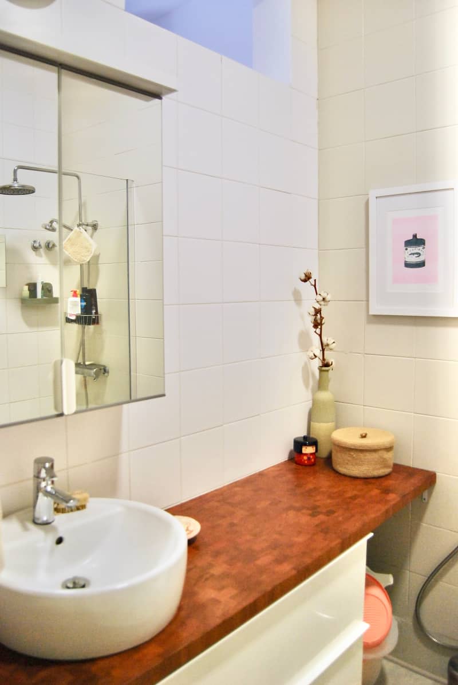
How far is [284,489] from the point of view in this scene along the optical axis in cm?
182

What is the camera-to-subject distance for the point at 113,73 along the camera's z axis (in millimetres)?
1248

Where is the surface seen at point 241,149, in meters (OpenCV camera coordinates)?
(0.04, -0.60, 1.86)

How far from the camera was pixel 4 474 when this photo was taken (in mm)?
1302

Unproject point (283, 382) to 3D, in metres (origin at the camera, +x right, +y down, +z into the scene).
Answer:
(0.19, 0.14, 2.06)

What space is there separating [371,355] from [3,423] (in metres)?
1.38

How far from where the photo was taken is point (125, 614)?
99 cm

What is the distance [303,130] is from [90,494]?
56.8 inches

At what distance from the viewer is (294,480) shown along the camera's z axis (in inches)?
74.6

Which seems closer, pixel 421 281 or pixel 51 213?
pixel 51 213

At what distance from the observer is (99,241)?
1237mm

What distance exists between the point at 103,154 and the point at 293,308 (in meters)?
1.02

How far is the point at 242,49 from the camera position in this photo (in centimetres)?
277

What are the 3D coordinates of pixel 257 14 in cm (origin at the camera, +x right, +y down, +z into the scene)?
(10, -118, 212)

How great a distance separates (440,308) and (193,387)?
0.84 m

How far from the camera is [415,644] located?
6.75 ft

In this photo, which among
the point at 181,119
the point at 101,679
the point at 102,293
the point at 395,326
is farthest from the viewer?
the point at 395,326

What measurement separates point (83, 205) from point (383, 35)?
4.48 ft

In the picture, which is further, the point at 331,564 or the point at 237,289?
the point at 237,289

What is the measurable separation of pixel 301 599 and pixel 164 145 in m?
1.21

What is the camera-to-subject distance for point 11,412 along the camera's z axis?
108 cm

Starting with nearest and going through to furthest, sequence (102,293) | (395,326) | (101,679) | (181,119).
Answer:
(101,679), (102,293), (181,119), (395,326)

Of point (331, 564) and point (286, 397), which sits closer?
point (331, 564)
